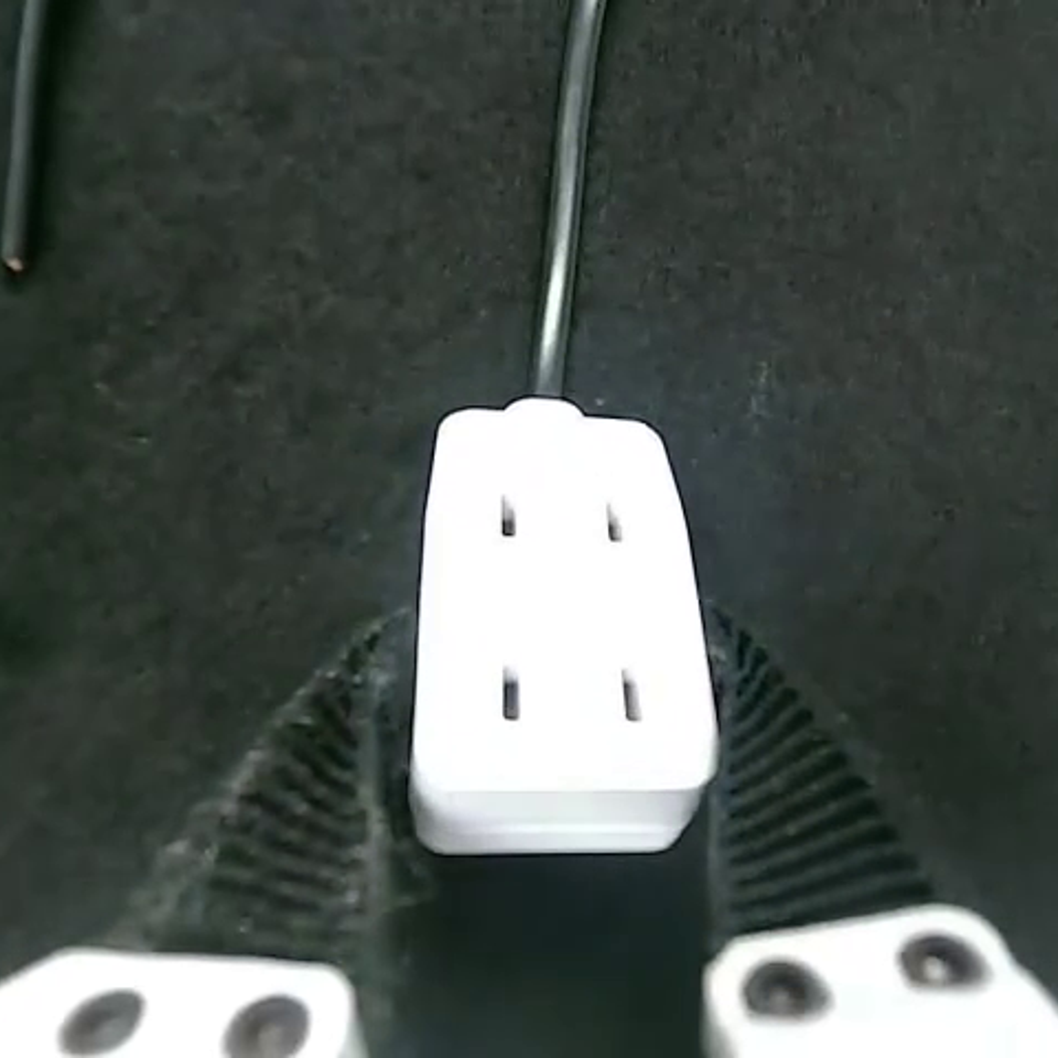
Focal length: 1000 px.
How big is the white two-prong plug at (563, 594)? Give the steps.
Physical size ≈ 5.4 cm
Edge pixels: (563, 402), (563, 851)
Size in the image = 851 - 402 = 449 px
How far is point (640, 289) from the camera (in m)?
0.149
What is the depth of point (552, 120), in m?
0.148
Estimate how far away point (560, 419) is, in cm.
12.5
